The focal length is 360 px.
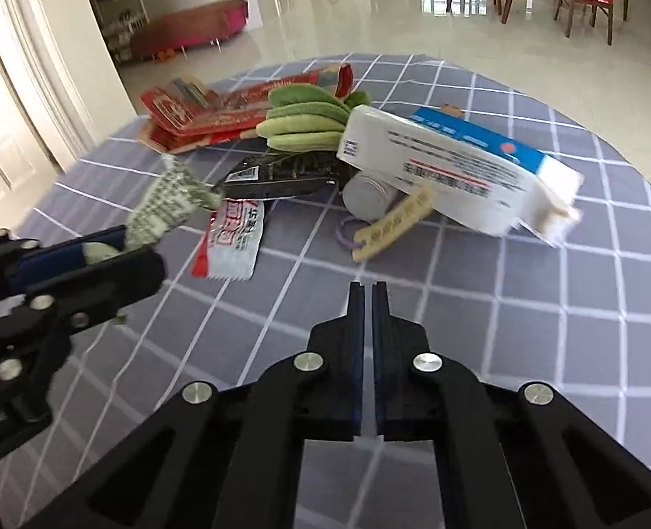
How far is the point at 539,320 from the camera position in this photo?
13.0 centimetres

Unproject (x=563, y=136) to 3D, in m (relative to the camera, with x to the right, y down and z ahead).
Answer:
(0.157, -0.080, 0.186)

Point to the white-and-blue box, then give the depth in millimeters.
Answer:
(457,170), 138 millimeters

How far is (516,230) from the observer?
0.516 feet

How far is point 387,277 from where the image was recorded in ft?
0.526

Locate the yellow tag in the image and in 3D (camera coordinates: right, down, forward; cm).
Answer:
(395,223), at (3.1, -1.8, 15.6)

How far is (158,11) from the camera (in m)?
2.398

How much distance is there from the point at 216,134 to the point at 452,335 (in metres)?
0.209

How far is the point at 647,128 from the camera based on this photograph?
1025 millimetres

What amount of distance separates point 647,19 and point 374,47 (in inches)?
93.69

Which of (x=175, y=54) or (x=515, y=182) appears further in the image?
(x=175, y=54)

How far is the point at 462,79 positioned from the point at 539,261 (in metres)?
0.182

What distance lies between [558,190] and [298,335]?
0.475 ft

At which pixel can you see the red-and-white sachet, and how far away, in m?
(229,240), 0.188 m

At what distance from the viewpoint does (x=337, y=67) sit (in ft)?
0.773

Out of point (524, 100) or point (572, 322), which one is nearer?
point (572, 322)

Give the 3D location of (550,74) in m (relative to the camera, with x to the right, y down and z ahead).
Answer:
(1.162, -0.955, 1.375)

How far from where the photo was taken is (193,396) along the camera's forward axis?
0.228ft

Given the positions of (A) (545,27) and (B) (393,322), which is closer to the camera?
(B) (393,322)

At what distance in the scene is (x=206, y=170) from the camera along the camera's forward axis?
237 mm
